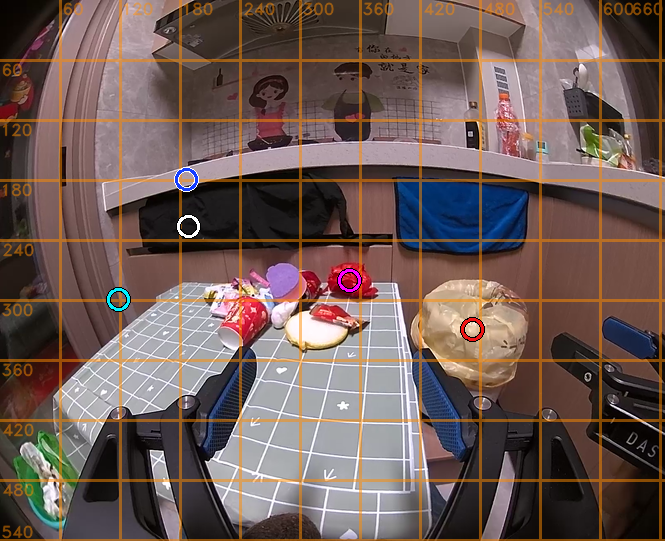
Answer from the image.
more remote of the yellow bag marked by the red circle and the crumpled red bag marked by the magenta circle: crumpled red bag
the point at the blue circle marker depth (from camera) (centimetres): 54.5
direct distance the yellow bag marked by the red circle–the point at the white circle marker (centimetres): 70.7
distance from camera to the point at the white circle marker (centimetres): 60.2
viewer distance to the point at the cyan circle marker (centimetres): 69.1
